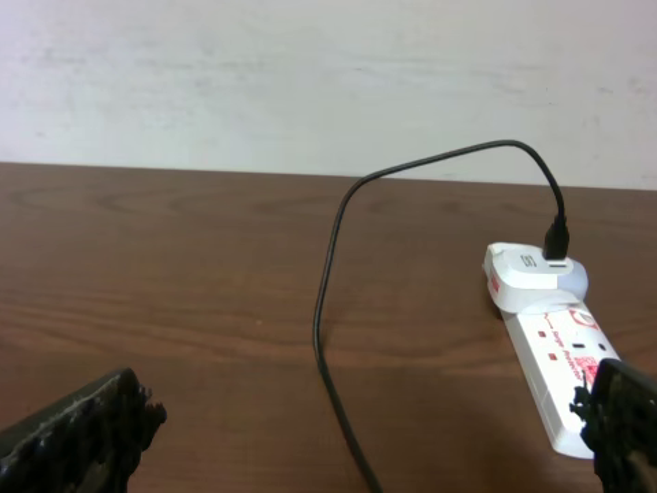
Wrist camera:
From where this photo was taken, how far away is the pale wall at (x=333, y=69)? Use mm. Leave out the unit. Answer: 554
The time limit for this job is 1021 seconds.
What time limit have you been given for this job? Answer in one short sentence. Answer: The time limit is 1021 seconds.
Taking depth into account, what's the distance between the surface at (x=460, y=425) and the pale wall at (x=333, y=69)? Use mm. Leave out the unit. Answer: 442
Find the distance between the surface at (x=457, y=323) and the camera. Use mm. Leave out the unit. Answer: 354
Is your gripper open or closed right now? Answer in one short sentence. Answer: Your gripper is open, with its two dark fingers wide apart.
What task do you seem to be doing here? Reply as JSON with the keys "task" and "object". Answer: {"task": "plugging in or unplugging a charger, or handling its lead", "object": "white power strip with a plug and black cable"}
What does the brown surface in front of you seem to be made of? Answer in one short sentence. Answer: It seems to be made of wood, or something with a wood-grain finish.
